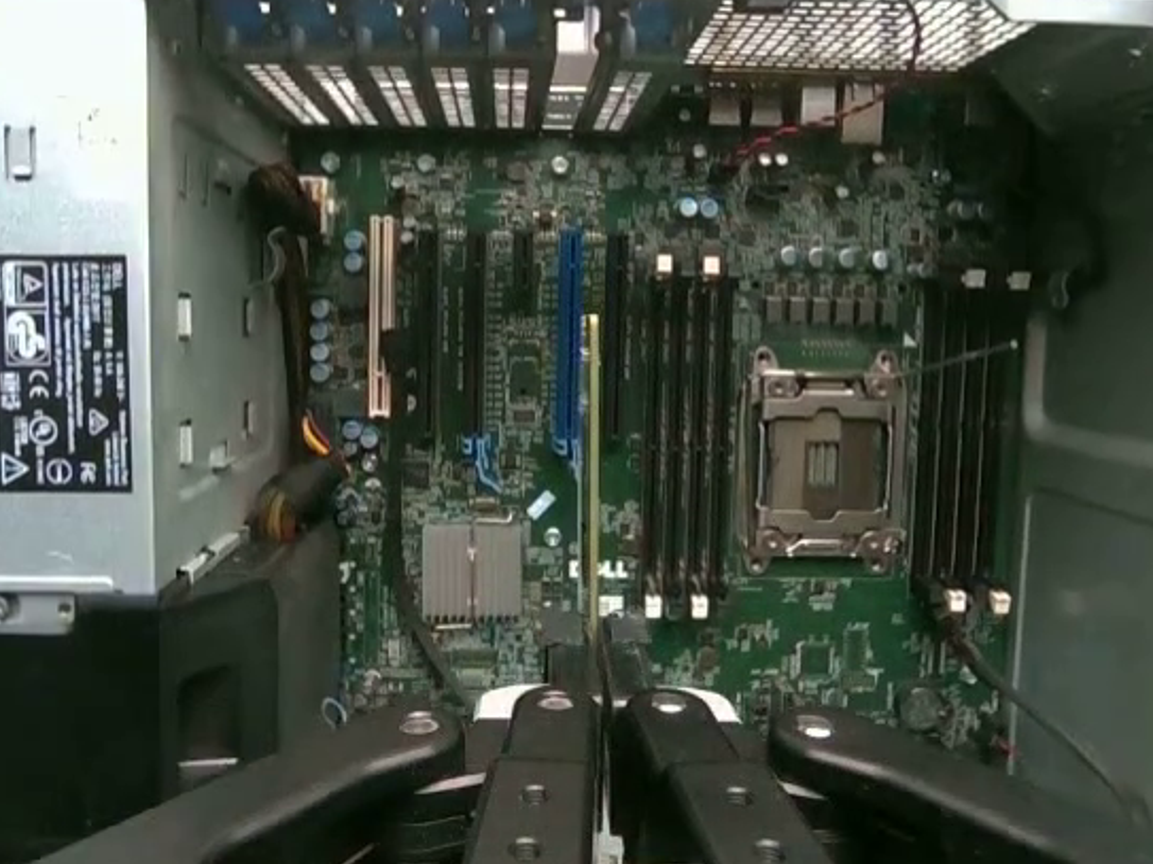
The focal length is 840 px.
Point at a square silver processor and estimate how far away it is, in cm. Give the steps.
Pixel: (822, 436)
Edges: (822, 374), (822, 557)
Span in pixels = 557 − 374 = 183 px
Real span ≈ 8.3 cm
Distance = focal length × real span ÷ span in pixels = 840 × 8.3 ÷ 183 = 38.1 cm
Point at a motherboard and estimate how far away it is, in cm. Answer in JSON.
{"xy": [667, 383], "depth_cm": 37.4}
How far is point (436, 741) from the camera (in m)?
0.096
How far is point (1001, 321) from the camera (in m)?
0.376
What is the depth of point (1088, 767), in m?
0.333
